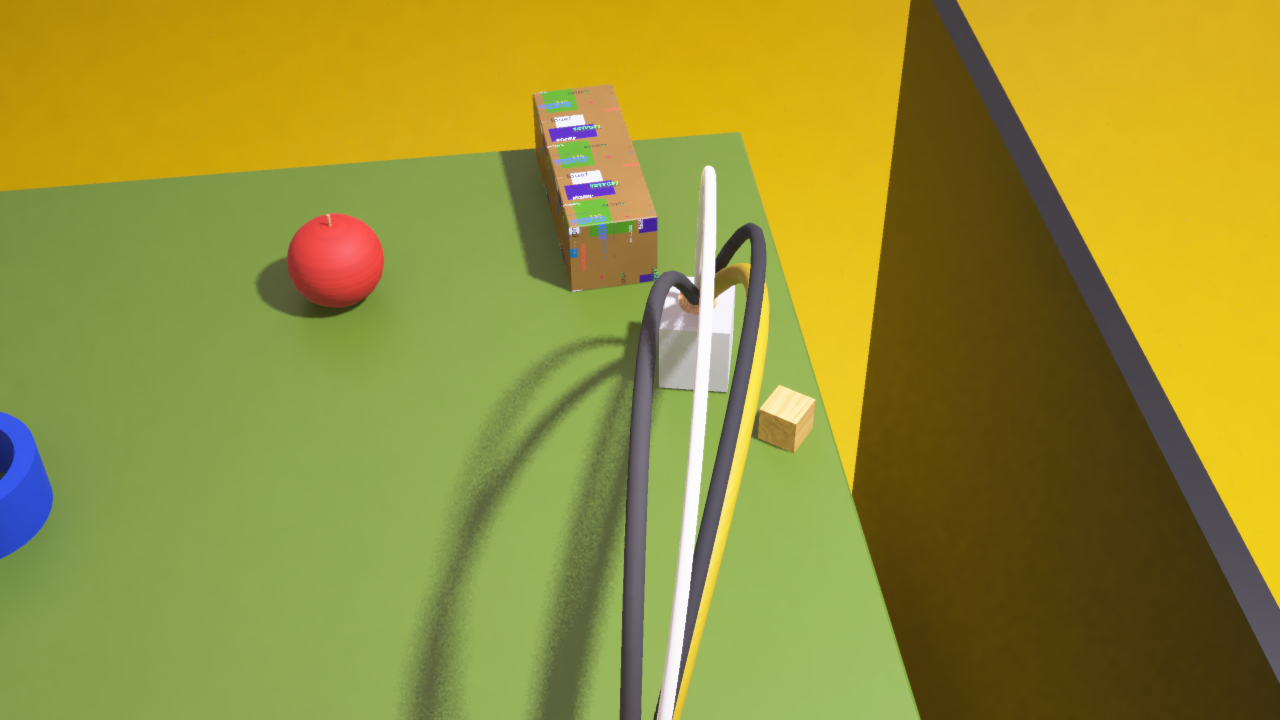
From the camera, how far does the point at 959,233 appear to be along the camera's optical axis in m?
1.320

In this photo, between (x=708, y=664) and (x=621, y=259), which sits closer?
(x=708, y=664)

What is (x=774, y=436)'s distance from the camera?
1162 millimetres

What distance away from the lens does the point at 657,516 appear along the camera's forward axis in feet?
3.669

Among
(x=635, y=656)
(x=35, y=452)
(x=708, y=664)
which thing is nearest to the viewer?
(x=635, y=656)

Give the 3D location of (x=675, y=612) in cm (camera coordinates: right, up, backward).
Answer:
(1.7, -12.2, -79.4)

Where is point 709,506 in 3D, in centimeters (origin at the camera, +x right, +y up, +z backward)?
(3.7, -7.7, -86.8)

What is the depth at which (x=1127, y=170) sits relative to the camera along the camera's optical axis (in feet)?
8.551

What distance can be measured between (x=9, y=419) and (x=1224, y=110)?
2.181 m

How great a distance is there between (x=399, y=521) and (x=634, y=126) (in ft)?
5.482

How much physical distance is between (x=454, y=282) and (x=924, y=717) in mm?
649

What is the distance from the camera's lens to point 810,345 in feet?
7.562

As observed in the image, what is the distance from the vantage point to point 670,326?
117.0cm

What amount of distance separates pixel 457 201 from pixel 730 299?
0.998ft

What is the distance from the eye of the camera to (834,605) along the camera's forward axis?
106.1 centimetres

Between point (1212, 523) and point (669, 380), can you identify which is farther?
point (669, 380)

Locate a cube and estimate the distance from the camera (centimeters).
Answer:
(786, 418), 114.6 centimeters

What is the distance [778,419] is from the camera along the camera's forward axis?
1149 mm
